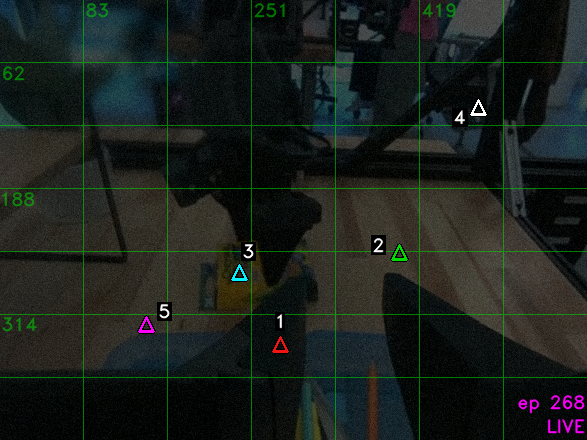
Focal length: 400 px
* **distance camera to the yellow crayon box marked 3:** 391mm.
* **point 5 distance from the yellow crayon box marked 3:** 97mm.
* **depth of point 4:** 2111mm.
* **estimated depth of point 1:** 67mm.
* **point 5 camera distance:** 368mm.
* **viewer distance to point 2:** 478mm.
